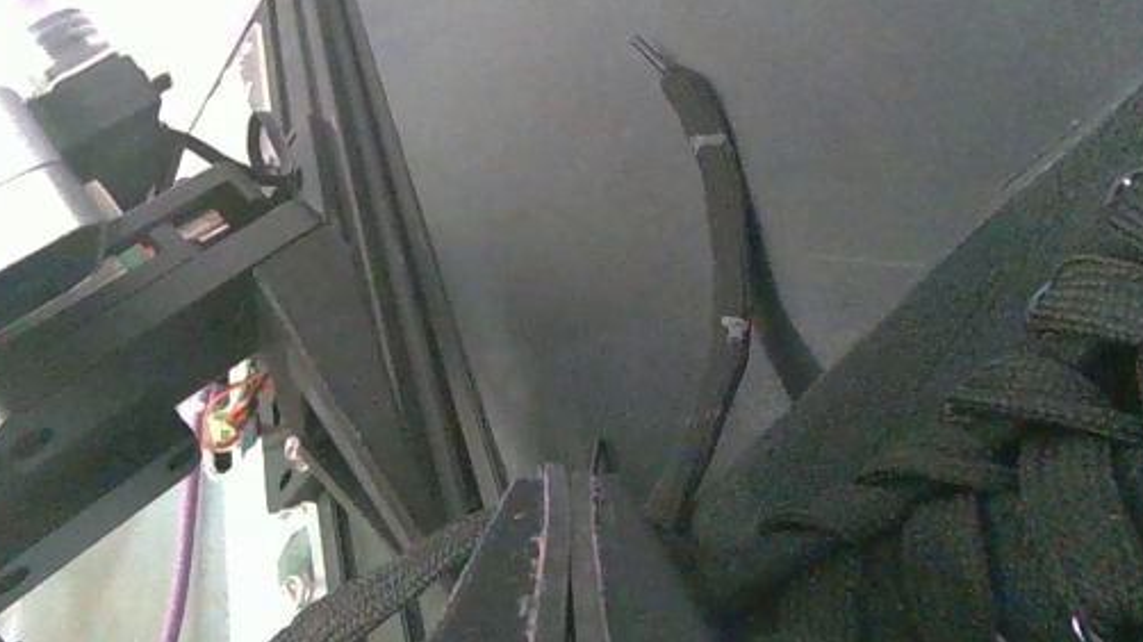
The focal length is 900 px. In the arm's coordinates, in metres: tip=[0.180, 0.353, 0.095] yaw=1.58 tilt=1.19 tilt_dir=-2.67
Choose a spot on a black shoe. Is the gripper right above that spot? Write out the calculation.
Black shoe: pixel (1000, 540)
Spot straight below the gripper: (736, 552)
Gap right in the picture ≈ 0.029 m
Gap up in the picture ≈ -0.001 m
Picture right, in the arm's axes = (cos(yaw), sin(yaw)) = (cos(1.58), sin(1.58)) = (-0.009, 1.000)
Picture up, in the arm's axes = (-sin(yaw), cos(yaw)) = (-1.000, -0.009)
Move = gap right · picture right + gap up · picture up = 0.029 · (-0.009, 1.000) + (-0.001) · (-1.000, -0.009) = (0.001, 0.029) m
Target = tip + move = (0.180, 0.353) + (0.001, 0.029) = (0.181, 0.382) m
Length of the move = √(0.001² + 0.029²) = 0.029 m
Lined up (within 0.02 m)? 0.029 ≥ 0.02, so no
